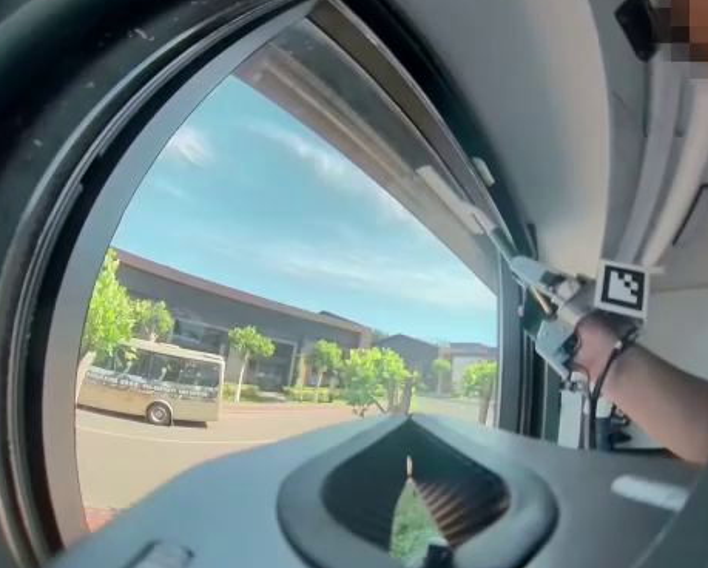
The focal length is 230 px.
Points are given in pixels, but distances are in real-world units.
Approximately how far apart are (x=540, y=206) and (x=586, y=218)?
0.182 metres

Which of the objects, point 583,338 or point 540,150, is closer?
point 583,338

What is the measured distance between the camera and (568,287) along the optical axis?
22.2 centimetres

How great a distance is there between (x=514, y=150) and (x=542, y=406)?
2.125 feet

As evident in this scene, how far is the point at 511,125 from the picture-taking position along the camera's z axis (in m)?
0.381

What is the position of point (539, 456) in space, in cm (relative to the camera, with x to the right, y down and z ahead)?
(5.8, 5.6, 4.8)

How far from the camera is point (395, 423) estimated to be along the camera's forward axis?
87 millimetres

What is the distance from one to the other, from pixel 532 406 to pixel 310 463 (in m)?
0.644

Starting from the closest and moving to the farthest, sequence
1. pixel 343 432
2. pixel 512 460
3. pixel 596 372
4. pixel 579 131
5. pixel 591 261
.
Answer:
pixel 512 460
pixel 343 432
pixel 596 372
pixel 579 131
pixel 591 261

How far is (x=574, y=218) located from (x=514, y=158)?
0.336 metres

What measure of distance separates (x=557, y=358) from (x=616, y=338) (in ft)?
0.266

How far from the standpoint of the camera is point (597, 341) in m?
0.184

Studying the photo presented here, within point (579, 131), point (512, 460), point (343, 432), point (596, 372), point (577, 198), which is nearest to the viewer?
point (512, 460)

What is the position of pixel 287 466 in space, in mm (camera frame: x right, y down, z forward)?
(-23, 55, 60)

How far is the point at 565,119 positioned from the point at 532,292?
0.398 m

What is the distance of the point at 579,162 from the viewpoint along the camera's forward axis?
14.84 inches

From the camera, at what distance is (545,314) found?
9.99 inches

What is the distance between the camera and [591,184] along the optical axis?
40.6 cm

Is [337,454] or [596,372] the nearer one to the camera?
[337,454]

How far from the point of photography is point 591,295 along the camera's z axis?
0.627 feet

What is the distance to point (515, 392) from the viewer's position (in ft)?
1.495

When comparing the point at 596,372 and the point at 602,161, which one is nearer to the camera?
the point at 596,372

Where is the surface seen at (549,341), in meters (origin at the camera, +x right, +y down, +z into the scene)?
(0.248, 0.071, 0.227)
